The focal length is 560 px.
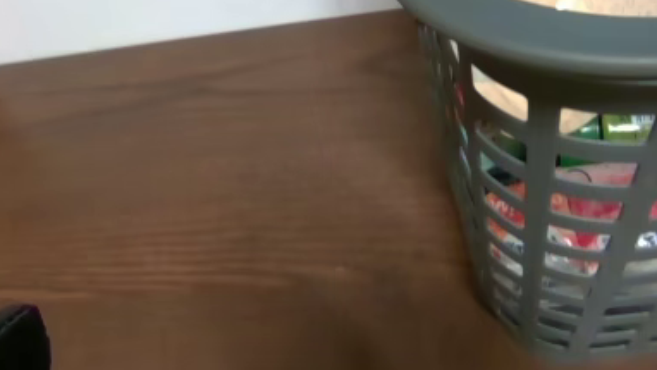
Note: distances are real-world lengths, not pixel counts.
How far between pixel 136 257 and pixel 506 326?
0.962 feet

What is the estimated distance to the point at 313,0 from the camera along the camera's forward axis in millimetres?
642

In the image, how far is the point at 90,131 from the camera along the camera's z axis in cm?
58.9

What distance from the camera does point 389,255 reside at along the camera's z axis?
43.1cm

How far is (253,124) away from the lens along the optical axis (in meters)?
0.553

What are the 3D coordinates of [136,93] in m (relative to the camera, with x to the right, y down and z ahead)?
(-0.218, -0.104, 0.621)

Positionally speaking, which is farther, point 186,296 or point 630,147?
point 186,296

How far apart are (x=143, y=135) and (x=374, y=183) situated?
25.2cm

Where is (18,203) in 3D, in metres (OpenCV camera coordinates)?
(-0.301, 0.018, 0.532)

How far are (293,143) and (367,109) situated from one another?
0.080 m

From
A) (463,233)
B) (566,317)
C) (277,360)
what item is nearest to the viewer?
(566,317)

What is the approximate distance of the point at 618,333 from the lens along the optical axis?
30.8 centimetres

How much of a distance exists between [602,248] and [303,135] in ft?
1.097

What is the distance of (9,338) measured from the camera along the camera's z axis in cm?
8.6

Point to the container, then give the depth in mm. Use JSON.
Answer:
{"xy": [566, 19], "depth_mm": 136}

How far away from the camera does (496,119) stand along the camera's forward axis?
19.6cm

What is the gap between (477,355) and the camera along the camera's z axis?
37.2cm

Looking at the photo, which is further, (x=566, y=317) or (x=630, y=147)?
(x=566, y=317)
